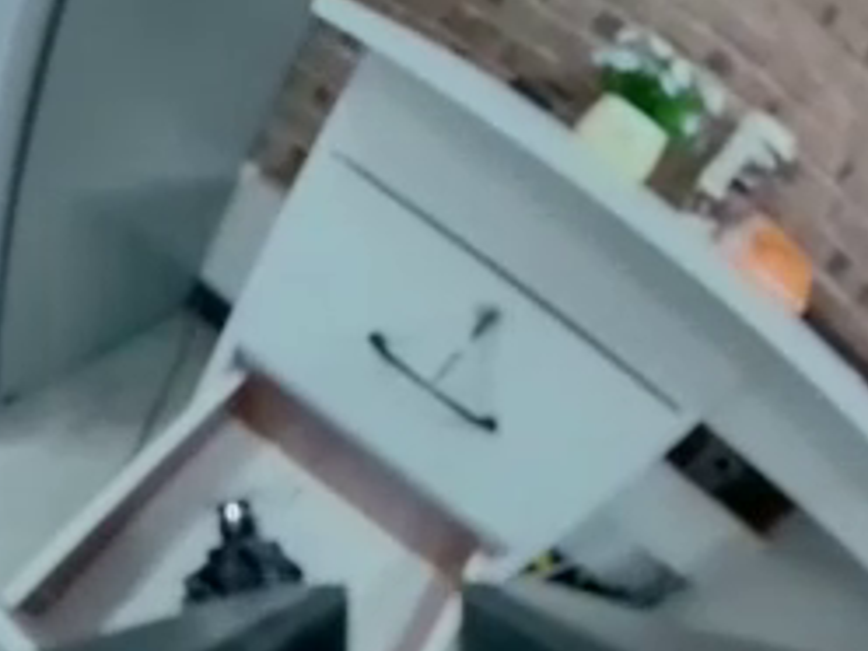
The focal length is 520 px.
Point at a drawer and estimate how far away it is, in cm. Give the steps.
Position in the image: (365, 309)
Opposite edges: (271, 242), (612, 493)
Apparent size = √((612 - 271)² + (493 - 242)²) = 423 px
Actual size ≈ 31.4 cm
Depth = focal length × actual size / apparent size = 520 × 31.4 / 423 = 38.6 cm
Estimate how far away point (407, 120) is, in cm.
32.2
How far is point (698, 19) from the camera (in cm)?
64.4
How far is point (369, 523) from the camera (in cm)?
53.7
